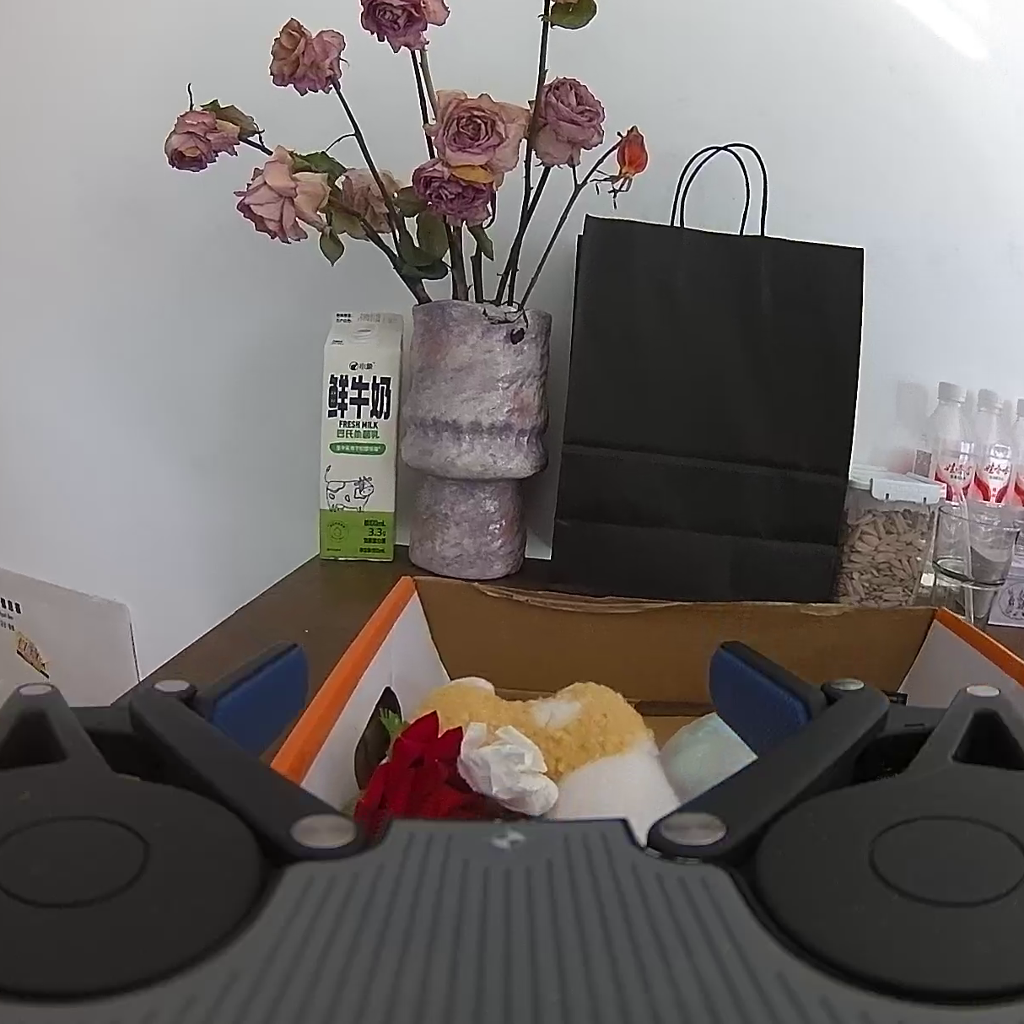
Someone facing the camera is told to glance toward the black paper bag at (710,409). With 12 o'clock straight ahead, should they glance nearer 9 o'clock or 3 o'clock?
9 o'clock

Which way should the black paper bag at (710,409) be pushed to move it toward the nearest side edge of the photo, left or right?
right

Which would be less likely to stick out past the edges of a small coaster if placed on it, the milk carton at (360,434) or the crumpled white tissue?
the crumpled white tissue

